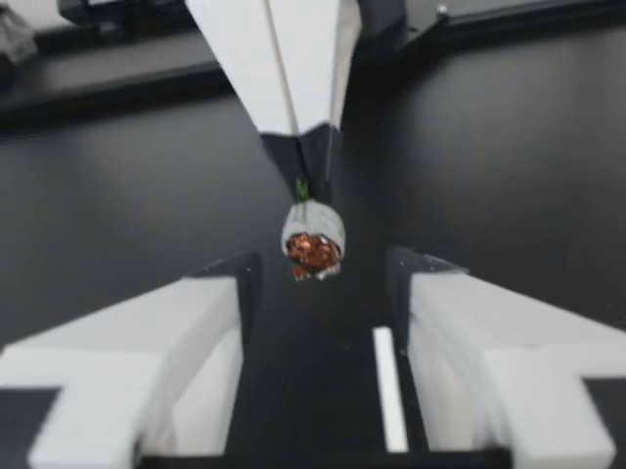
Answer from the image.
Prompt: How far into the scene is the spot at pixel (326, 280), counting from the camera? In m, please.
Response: 0.415 m.

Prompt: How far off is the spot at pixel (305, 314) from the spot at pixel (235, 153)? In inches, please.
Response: 7.8 in.

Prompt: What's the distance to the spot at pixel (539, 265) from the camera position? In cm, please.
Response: 38.9 cm.

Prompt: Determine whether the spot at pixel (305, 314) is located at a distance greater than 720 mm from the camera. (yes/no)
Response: No.

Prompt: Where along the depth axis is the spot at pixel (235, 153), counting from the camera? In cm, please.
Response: 54.1 cm.

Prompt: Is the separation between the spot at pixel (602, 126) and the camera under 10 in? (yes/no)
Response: No.

